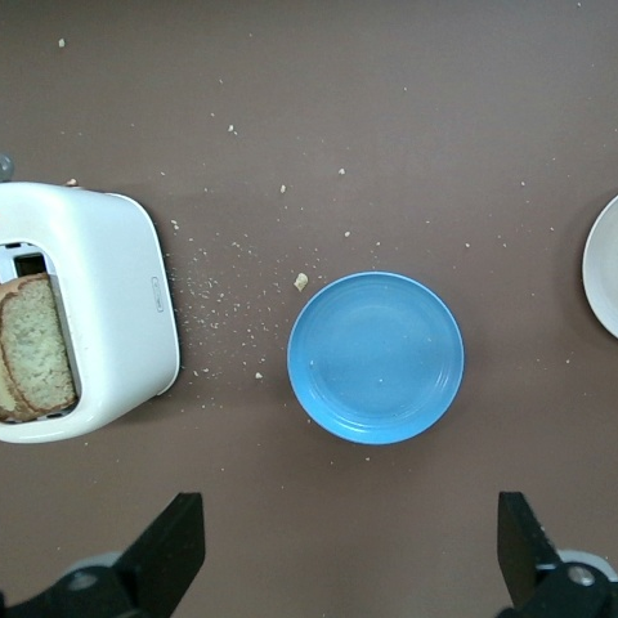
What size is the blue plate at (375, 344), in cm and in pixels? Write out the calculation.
Physical span ≈ 19.7 cm
Opposite edges: (289, 357), (462, 357)
Apparent span = 462 - 289 = 173 px
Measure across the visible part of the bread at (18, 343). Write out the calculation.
Physical span ≈ 10.6 cm
Opposite edges: (4, 285), (36, 417)
Apparent span = √((36 - 4)² + (417 - 285)²) = 136 px
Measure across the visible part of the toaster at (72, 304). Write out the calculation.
Physical span ≈ 21.1 cm
Opposite edges: (59, 187), (86, 431)
Apparent span = √((86 - 59)² + (431 - 187)²) = 245 px
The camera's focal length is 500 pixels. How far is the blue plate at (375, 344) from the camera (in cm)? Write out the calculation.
Depth = focal length × physical span / apparent span = 500 × 19.7 / 173 = 56.9 cm
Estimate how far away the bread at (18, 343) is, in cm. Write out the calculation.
Depth = focal length × physical span / apparent span = 500 × 10.6 / 136 = 39.0 cm
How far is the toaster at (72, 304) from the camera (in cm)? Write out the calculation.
Depth = focal length × physical span / apparent span = 500 × 21.1 / 245 = 43.1 cm
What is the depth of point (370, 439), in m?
0.575
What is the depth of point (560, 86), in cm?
54.8
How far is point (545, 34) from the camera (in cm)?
54.1
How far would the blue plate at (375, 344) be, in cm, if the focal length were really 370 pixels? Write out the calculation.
Depth = focal length × physical span / apparent span = 370 × 19.7 / 173 = 42.1 cm
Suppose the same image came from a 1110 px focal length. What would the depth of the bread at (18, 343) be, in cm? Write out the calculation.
Depth = focal length × physical span / apparent span = 1110 × 10.6 / 136 = 86.5 cm
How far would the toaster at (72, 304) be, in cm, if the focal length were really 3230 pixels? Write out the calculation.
Depth = focal length × physical span / apparent span = 3230 × 21.1 / 245 = 278.2 cm
